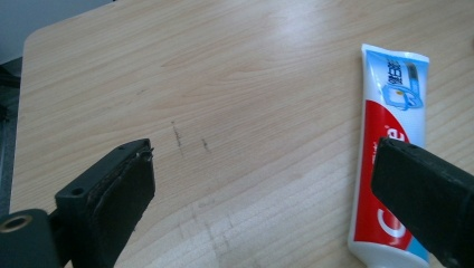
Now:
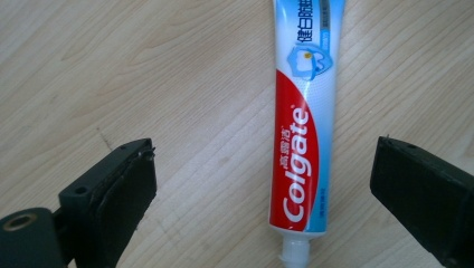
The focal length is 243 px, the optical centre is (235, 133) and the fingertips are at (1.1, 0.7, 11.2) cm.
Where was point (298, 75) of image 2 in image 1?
[391, 104]
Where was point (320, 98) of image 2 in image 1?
[414, 127]
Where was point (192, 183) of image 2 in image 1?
[256, 192]
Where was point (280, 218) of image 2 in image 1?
[372, 232]
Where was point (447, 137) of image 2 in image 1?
out of view
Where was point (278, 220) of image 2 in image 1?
[370, 234]
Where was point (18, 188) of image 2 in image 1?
[71, 157]
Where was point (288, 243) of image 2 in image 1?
out of view
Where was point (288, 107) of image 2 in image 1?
[382, 127]
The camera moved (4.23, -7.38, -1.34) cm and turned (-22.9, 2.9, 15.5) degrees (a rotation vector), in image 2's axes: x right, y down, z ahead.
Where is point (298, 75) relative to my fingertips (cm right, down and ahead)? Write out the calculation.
Same point in image 1: (391, 104)
Lens distortion: small
Corrected for the turn = (391, 104) rotated by (22.9, -2.9, -15.5) degrees = (371, -50)
Shift in y = -50 - 75 = -125 px
Pixels from centre = -50 - 133 = -183 px
Depth = (focal length × move down - pixels from centre × move ahead) / shift = (243 × (-7.38) - (-183) × (-1.34)) / (-125) = (-1793.34 - 245.22) / (-125) = -2038.56 / (-125) = 16.3 cm
Right of the camera = (x - centre x) × depth / focal length = (298 - 235) × 16.3 / 243 = 4.2 cm
Down from the camera = (y - centre y) × depth / focal length = (75 - 133) × 16.3 / 243 = -3.9 cm
Offset = (right, down, depth) - fingertips = (4.2, -3.9, 16.3) - (1.1, 0.7, 11.2) = (3.1, -4.6, 5.1) cm
Between the fingers? no
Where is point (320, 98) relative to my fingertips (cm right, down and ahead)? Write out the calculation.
Same point in image 1: (414, 127)
Lens distortion: small
Corrected for the turn = (414, 127) rotated by (22.9, -2.9, -15.5) degrees = (396, -27)
Shift in y = -27 - 98 = -125 px
Pixels from centre = -27 - 133 = -160 px
Depth = (focal length × move down - pixels from centre × move ahead) / shift = (243 × (-7.38) - (-160) × (-1.34)) / (-125) = (-1793.34 - 214.4) / (-125) = -2007.74 / (-125) = 16.1 cm
Right of the camera = (x - centre x) × depth / focal length = (320 - 235) × 16.1 / 243 = 5.6 cm
Down from the camera = (y - centre y) × depth / focal length = (98 - 133) × 16.1 / 243 = -2.3 cm
Offset = (right, down, depth) - fingertips = (5.6, -2.3, 16.1) - (1.1, 0.7, 11.2) = (4.5, -3.0, 4.9) cm
Between the fingers? no
